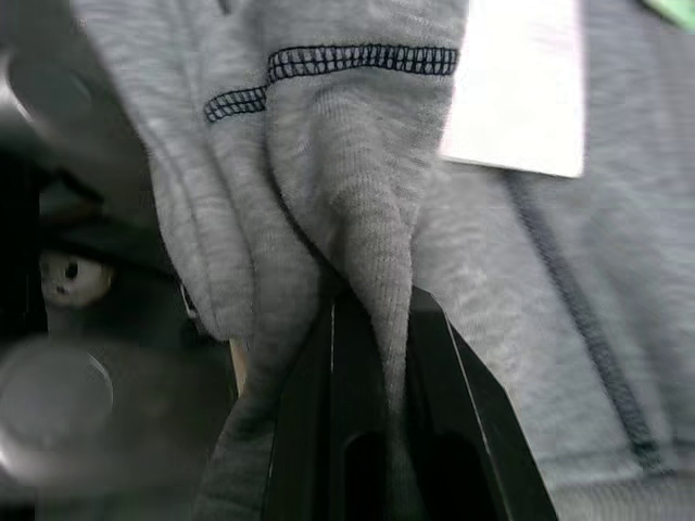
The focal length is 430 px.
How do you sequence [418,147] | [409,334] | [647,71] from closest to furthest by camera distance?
[409,334] < [418,147] < [647,71]

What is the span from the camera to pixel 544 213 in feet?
0.38

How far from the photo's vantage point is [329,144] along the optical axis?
0.09 m

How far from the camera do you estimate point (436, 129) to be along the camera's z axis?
10.3cm

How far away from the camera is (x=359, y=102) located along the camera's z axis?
9.5 cm

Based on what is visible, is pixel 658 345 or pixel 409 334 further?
pixel 658 345

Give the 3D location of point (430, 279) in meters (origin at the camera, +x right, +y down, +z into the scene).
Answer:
(0.019, 0.004, 0.094)

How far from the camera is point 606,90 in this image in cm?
14.0

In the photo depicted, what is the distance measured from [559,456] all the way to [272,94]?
0.10 metres

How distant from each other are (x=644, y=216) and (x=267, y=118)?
4.31 inches

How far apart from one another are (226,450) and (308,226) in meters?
0.05

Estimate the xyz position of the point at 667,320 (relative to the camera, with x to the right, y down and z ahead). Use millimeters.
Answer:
(84, 16, 109)

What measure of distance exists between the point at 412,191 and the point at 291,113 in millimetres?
33

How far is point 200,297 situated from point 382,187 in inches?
1.86

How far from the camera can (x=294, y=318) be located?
86 millimetres

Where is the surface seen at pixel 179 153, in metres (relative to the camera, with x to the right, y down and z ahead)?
(-0.039, -0.026, 0.102)

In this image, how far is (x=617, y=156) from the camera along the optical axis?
13.1cm

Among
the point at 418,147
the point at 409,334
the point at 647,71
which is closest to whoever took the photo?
the point at 409,334

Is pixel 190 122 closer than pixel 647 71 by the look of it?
Yes

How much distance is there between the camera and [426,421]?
6.2 centimetres

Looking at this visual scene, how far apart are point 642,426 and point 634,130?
9.2 cm

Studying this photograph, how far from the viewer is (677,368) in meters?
0.10

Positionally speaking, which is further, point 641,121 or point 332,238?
point 641,121
